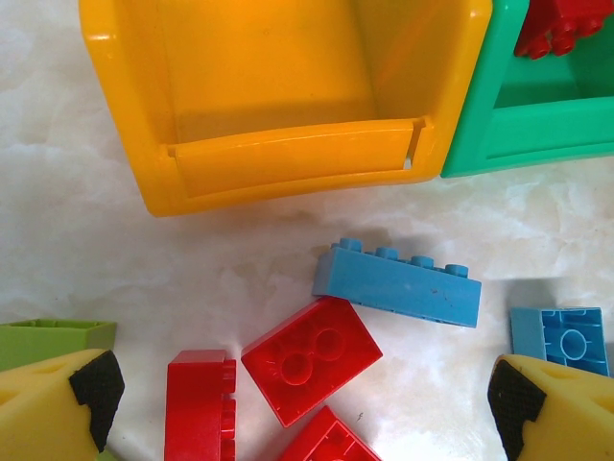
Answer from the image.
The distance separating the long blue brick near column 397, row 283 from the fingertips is 6.8 cm.
